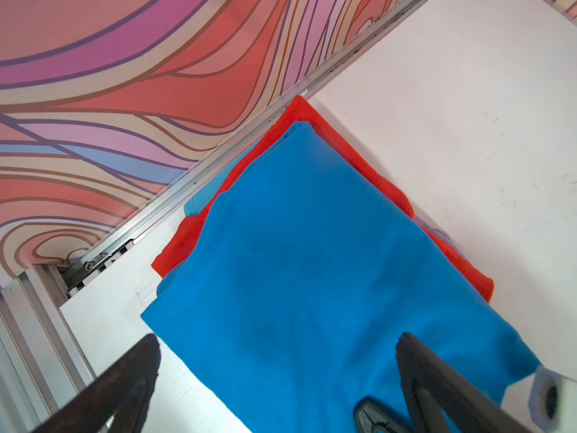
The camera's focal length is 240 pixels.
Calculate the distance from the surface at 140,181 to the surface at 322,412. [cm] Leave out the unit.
28.0
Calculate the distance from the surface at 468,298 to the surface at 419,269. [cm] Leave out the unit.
3.8
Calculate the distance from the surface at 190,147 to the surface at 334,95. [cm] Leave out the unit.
19.1
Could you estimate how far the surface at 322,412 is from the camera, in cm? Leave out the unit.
17.0
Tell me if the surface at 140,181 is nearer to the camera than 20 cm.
No
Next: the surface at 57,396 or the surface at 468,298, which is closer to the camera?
surface at 468,298
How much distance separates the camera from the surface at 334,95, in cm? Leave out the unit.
31.0
